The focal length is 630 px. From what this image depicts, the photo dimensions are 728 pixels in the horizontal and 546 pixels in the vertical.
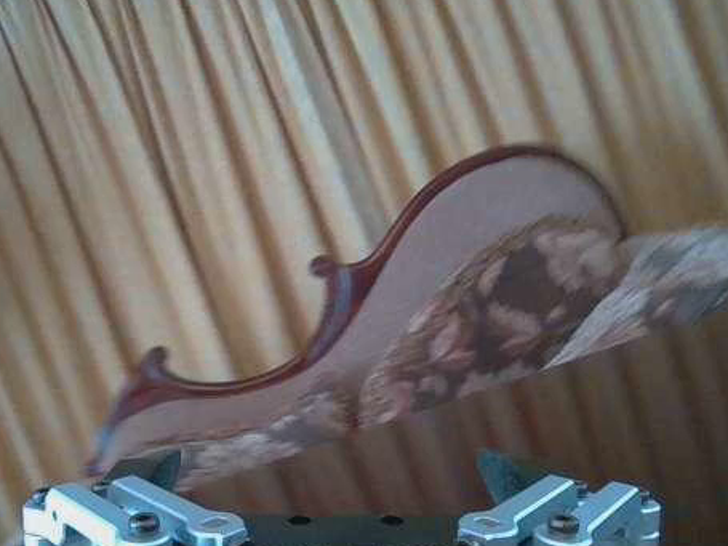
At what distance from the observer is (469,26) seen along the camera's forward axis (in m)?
2.309

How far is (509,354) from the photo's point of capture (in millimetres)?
1485

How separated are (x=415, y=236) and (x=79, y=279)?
1.351 m

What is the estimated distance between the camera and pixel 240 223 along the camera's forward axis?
7.599 feet

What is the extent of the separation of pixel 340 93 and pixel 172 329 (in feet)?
3.531

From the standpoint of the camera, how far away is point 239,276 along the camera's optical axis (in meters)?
2.330

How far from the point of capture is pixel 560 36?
7.547ft

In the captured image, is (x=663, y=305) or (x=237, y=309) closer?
(x=663, y=305)

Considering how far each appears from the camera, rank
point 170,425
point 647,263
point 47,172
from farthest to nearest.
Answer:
1. point 47,172
2. point 170,425
3. point 647,263

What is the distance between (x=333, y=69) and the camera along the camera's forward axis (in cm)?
230.8

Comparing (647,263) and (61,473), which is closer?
(647,263)

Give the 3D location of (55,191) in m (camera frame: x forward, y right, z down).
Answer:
(2.296, -1.173, -0.312)

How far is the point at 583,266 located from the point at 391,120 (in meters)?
1.057

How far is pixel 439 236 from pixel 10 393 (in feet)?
5.890

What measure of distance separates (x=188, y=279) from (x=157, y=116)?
61.4 centimetres

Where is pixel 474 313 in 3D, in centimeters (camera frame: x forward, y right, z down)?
(151.9, 25.9, 9.7)

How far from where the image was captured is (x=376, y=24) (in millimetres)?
2294

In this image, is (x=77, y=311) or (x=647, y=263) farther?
(x=77, y=311)

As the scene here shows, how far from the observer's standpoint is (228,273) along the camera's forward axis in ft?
7.656

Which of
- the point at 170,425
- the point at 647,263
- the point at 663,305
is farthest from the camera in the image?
the point at 170,425

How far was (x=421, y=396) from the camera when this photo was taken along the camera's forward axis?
1.483 meters

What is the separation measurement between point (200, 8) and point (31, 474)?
191.3 cm

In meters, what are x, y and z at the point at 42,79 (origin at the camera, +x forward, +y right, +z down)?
(2.274, -1.201, -0.726)
